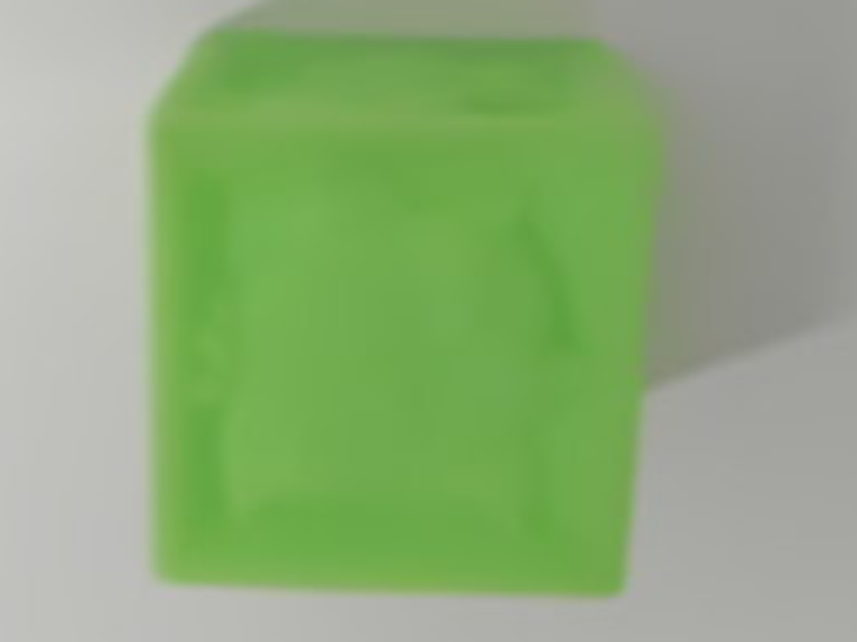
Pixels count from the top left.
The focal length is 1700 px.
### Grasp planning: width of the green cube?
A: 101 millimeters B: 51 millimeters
B

